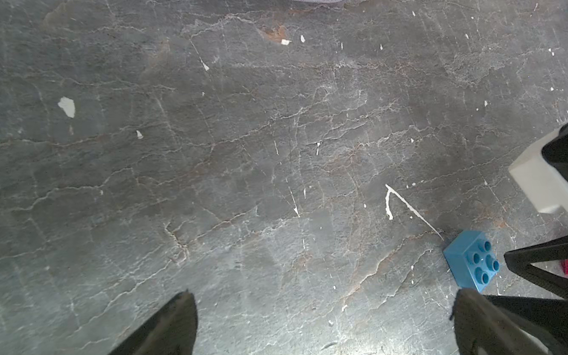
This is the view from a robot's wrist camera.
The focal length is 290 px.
- distance camera pixel (524, 76)
Roughly is fine. Reply in plain English.
- The depth is 29 centimeters.
- If you stretched a string from pixel (146, 303) straight to pixel (379, 135), how long would it be? Roughly is fine. Reply in plain English.
- ~18 centimeters
- depth check: pixel (214, 342) beyond pixel (379, 135)?
- No.
